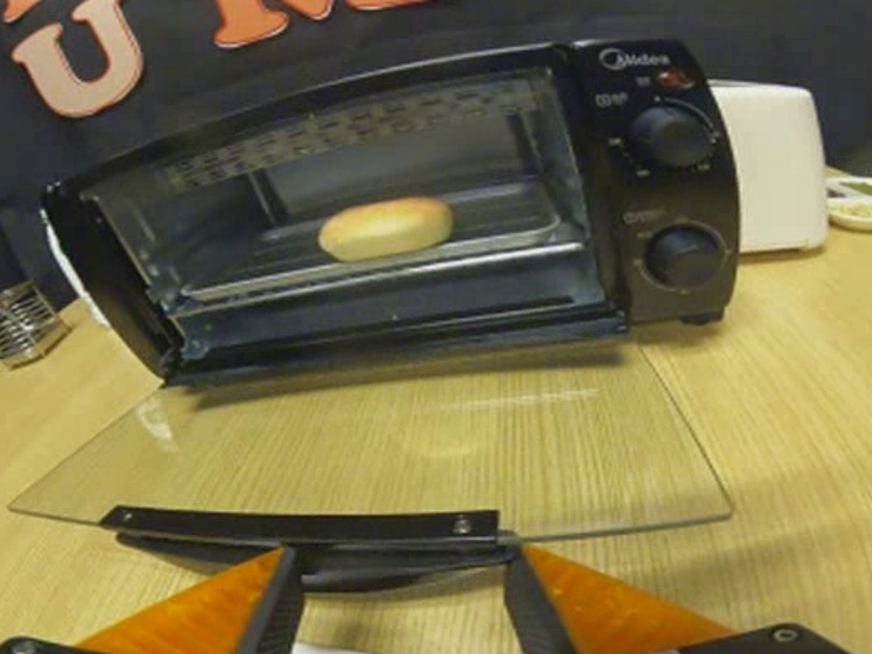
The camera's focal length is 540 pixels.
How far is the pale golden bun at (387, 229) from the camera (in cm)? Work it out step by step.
True size ~ 7.8 cm
Edges: (319, 243), (452, 216)
Size in the image = sqrt((452 - 319)**2 + (243 - 216)**2) = 136 px
Distance = focal length * true size / size in the image = 540 * 7.8 / 136 = 31.0 cm
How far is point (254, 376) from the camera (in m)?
0.338
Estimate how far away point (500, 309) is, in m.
0.288
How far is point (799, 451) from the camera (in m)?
0.187
